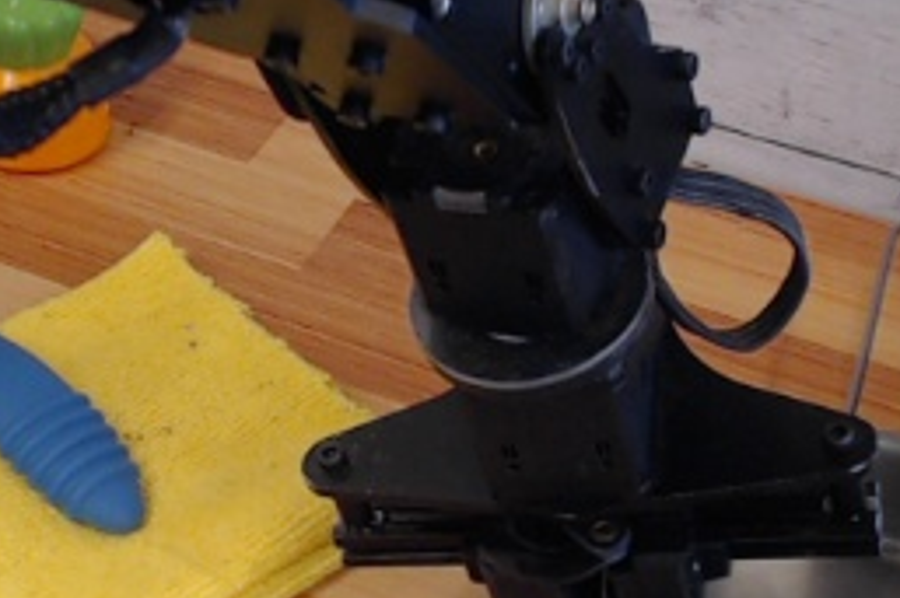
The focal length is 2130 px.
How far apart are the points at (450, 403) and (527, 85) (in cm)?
11.7
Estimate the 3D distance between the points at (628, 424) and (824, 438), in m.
0.038
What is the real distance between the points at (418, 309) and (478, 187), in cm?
3.9
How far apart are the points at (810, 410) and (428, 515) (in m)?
0.076
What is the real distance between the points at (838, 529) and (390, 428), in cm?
8.3
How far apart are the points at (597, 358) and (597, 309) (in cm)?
0.8
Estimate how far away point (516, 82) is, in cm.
28.3
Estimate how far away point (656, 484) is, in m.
0.372
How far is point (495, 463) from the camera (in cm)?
36.8
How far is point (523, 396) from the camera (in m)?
0.338
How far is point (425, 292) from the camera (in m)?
0.339
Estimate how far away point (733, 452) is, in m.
0.372
